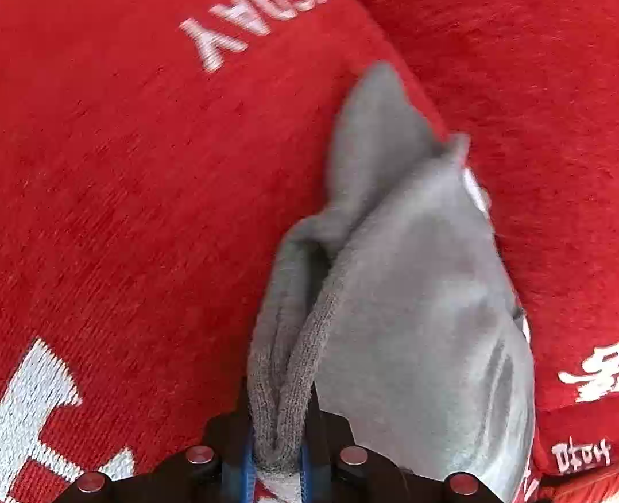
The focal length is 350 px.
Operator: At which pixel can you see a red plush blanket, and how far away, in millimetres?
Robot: (58,179), 95mm
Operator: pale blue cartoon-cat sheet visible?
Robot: No
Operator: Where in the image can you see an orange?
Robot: No orange visible
